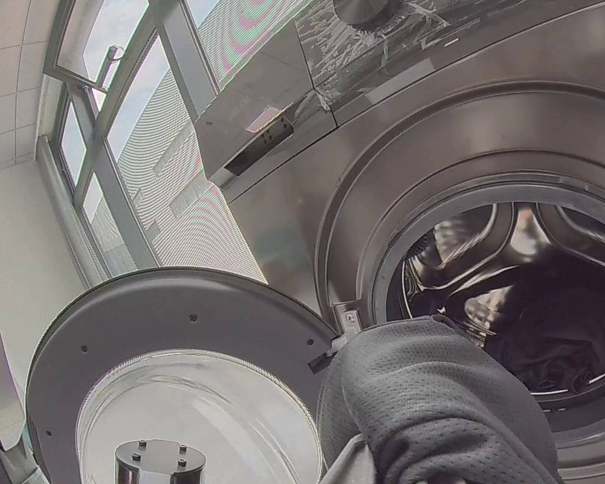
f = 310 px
How far off is the drum @ (529, 290) from whoever took this picture in m? Format: JSON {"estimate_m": 0.449}
Between the point at (338, 70) and the point at (261, 202), which is nearer the lens? Format: JSON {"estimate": "point at (338, 70)"}
What is the direct line distance between the drum @ (529, 290) and the point at (169, 325) in m? Format: JSON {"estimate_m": 0.550}
Under 0.5 m from the camera, the point at (318, 219)? Format: JSON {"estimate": true}
